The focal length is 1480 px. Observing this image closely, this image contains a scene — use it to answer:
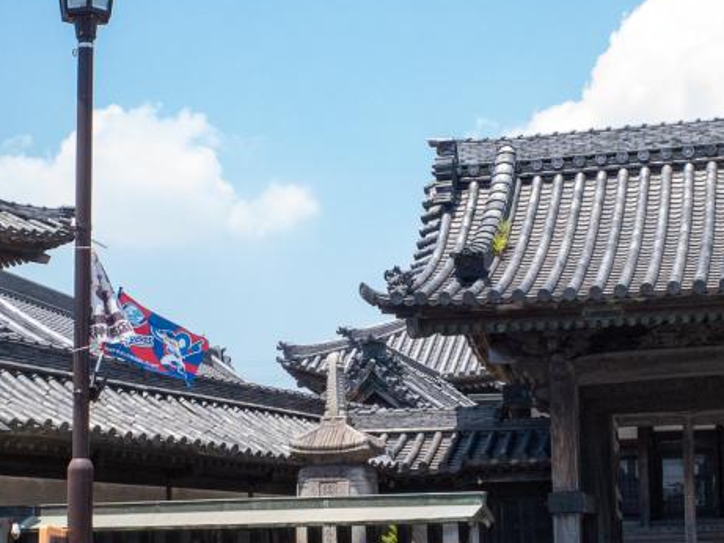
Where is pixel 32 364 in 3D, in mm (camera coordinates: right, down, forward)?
(-4153, 1183, 18683)

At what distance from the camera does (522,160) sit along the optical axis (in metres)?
23.4

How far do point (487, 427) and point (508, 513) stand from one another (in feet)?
4.50

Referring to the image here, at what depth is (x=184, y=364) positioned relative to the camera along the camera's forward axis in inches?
736

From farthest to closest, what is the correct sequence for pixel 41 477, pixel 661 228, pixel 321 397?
1. pixel 321 397
2. pixel 661 228
3. pixel 41 477

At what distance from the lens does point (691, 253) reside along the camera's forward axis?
65.2 ft

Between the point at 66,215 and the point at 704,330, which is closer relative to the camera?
the point at 704,330

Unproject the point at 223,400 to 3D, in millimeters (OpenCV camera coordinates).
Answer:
(-2077, 1956, 22249)

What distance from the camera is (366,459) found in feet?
62.1

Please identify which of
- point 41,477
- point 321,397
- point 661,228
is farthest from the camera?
point 321,397

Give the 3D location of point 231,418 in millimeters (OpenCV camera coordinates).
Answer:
(-1909, 2160, 21676)

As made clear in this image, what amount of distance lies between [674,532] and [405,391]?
14.2m

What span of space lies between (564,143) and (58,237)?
8.36 metres

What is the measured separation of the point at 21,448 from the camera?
16.7m

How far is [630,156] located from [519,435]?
183 inches

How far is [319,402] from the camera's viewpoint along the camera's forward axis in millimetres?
24298

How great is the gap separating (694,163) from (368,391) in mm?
8380

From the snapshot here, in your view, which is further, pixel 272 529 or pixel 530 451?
pixel 530 451

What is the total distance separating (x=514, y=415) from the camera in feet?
75.8

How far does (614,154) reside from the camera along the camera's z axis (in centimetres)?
2297

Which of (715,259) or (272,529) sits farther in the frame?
(715,259)

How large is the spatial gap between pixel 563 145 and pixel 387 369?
639 cm

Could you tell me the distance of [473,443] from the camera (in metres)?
22.4
